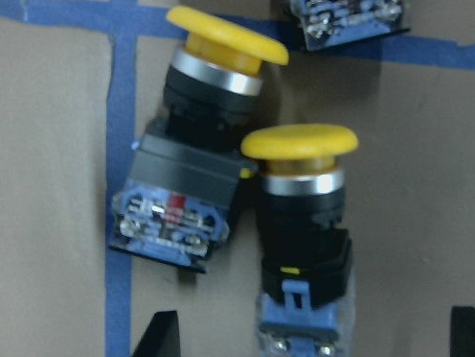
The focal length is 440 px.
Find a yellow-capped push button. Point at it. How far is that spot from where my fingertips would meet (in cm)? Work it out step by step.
Where the fingertips would meet: at (310, 318), depth ≈ 16.0 cm
Yellow-capped push button: at (219, 41), depth ≈ 12.9 cm
Ahead = object depth - fingertip depth = 12.9 - 16.0 = -3.1 cm
Right of the fingertips ≈ -2.9 cm
Down from the fingertips ≈ -9.1 cm
Total distance = sqrt(ahead^2 + right^2 + down^2) = sqrt((-3.1)^2 + (-2.9)^2 + (-9.1)^2) = 10.0 cm
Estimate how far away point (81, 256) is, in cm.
17.0
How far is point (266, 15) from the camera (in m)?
0.158
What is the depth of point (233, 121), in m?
0.137
